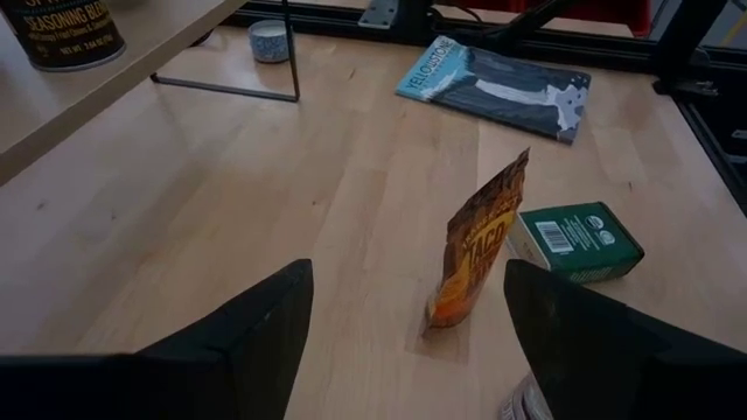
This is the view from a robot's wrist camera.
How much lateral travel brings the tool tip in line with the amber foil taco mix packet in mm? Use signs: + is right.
45
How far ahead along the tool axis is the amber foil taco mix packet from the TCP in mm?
90
